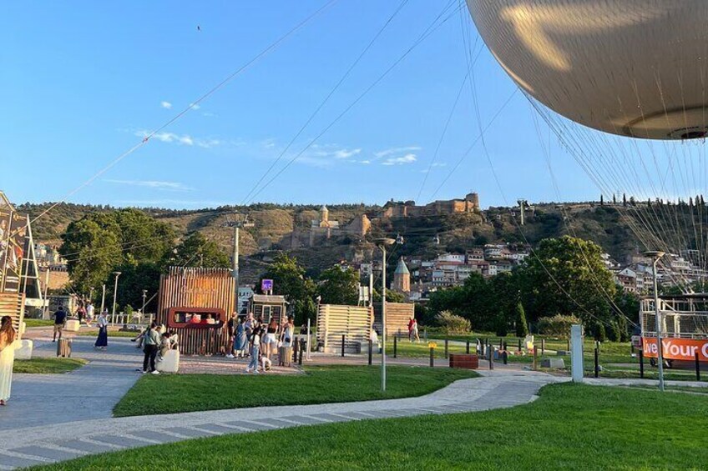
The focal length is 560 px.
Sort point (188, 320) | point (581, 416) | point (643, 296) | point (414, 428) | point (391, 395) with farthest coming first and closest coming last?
point (643, 296) > point (188, 320) > point (391, 395) > point (581, 416) > point (414, 428)

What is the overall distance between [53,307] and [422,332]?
47.7 m

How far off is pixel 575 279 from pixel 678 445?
5129 centimetres

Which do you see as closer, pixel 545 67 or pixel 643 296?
pixel 545 67

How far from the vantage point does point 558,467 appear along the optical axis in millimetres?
5938

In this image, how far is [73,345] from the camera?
966 inches

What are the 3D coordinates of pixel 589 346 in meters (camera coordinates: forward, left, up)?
(33.72, -14.10, -6.66)

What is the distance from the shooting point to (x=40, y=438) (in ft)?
24.1

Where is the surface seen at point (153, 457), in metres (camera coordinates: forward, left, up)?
(6.12, 2.19, -2.42)

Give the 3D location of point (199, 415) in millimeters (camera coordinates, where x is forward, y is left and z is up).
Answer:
(9586, 2642, -3076)

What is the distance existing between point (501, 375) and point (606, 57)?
37.0 ft

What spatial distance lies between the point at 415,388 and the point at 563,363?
37.2 ft

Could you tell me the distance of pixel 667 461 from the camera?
6324mm

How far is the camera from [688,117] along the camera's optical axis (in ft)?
52.3

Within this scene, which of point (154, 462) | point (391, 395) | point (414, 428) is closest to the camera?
point (154, 462)

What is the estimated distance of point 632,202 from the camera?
64.1ft

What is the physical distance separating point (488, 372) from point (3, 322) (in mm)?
15894

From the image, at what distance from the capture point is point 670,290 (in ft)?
218

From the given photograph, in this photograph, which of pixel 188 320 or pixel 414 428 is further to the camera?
pixel 188 320

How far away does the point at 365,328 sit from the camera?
99.0ft

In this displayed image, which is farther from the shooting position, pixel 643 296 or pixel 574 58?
pixel 643 296

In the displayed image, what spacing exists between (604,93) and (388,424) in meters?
10.9

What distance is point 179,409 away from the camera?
10031mm
